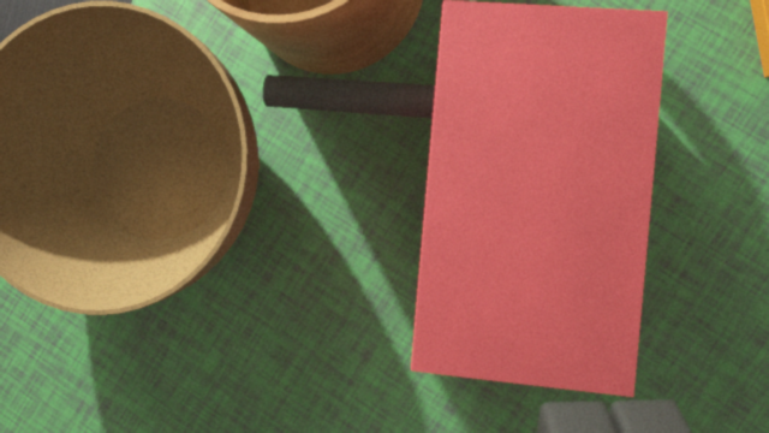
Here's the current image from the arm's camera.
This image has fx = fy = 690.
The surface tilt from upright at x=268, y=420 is 90°.
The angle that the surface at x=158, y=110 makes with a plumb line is 90°.
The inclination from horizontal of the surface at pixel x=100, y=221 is 42°.
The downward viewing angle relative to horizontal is 83°.
